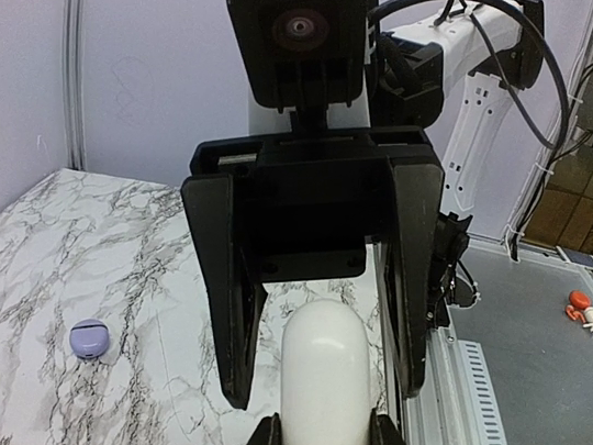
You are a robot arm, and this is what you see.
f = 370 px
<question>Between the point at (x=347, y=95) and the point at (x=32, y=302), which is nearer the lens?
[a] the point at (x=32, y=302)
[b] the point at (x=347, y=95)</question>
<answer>b</answer>
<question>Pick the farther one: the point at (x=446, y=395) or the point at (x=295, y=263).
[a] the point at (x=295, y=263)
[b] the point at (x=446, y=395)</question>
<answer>b</answer>
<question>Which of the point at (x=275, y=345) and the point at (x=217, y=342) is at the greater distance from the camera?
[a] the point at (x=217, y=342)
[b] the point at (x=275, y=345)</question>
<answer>b</answer>
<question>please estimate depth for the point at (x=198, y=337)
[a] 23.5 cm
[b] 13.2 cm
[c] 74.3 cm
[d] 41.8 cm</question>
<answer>d</answer>
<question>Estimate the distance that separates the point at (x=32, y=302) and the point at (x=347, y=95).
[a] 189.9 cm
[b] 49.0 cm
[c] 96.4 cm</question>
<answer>b</answer>
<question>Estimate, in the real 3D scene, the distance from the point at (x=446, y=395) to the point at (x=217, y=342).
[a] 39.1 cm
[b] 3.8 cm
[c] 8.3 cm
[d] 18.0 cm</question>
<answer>a</answer>
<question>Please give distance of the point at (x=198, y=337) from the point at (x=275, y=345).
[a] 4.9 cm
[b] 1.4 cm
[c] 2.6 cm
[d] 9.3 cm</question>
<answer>d</answer>
